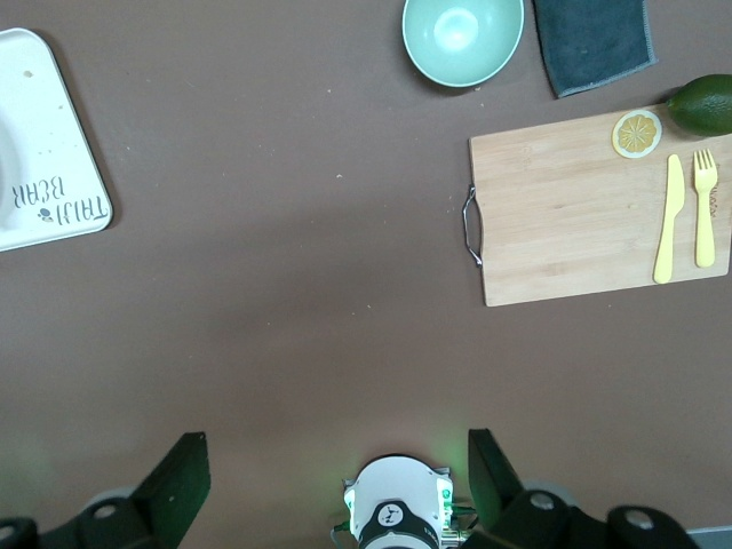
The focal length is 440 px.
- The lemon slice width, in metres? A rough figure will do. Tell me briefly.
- Looks like 0.06 metres.
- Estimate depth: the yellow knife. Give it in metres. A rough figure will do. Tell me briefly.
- 0.57 metres.
